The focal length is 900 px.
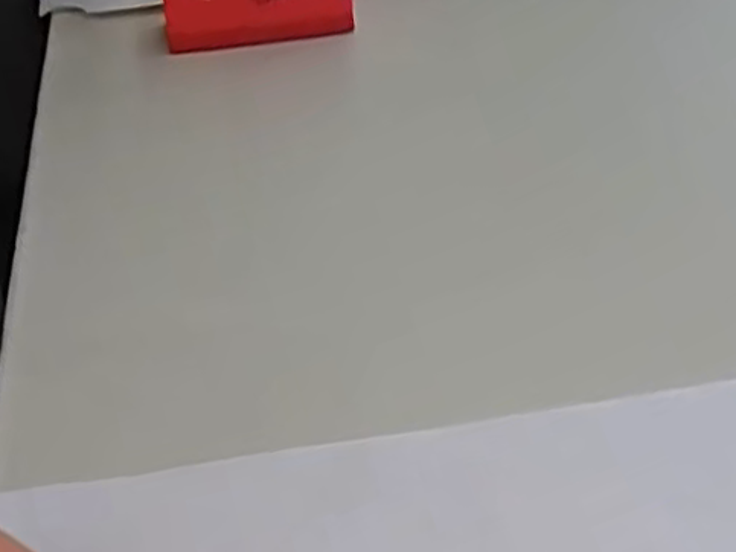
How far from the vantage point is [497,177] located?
1281 mm

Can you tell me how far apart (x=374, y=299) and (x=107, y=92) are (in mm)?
568

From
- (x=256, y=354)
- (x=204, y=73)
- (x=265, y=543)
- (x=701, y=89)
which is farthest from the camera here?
(x=256, y=354)

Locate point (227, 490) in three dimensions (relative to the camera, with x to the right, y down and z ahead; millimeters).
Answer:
(-90, 137, 572)

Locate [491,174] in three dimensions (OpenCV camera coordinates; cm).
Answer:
(17.4, -14.4, 127.8)

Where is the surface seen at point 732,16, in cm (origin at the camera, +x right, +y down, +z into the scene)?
(45.1, -32.3, 113.2)

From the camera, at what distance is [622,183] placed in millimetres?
1280

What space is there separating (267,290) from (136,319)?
19.9 cm

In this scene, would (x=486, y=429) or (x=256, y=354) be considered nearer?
(x=486, y=429)

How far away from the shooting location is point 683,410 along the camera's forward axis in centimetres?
60.2

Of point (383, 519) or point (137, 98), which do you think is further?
point (137, 98)

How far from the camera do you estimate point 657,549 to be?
57.1cm

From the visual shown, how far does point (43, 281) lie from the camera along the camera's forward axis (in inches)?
47.82

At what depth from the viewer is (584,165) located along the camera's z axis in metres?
1.269

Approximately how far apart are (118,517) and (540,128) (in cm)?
86.2

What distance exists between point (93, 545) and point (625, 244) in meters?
0.965

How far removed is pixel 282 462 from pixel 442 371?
860 mm

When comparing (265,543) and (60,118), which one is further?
(60,118)

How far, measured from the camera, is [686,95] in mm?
1213

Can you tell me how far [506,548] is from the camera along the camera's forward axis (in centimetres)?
56.8

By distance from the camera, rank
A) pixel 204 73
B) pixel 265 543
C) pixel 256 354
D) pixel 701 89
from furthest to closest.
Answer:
pixel 256 354, pixel 701 89, pixel 204 73, pixel 265 543

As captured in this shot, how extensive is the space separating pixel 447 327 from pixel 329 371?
0.203m

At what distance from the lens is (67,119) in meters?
1.048
